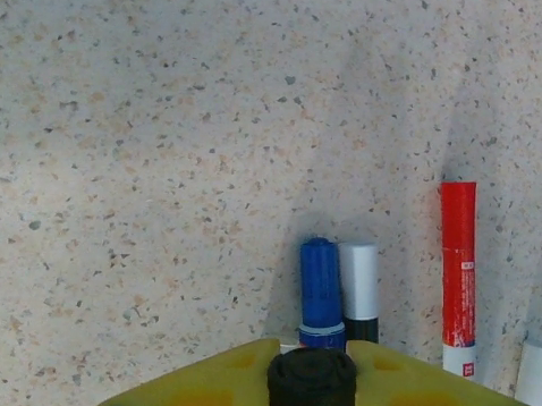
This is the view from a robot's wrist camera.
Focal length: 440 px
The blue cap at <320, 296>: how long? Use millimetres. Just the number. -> 35
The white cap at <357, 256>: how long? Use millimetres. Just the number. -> 32
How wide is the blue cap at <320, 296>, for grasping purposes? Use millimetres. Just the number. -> 14
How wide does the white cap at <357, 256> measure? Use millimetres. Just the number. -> 15
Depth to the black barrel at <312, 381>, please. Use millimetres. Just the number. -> 79
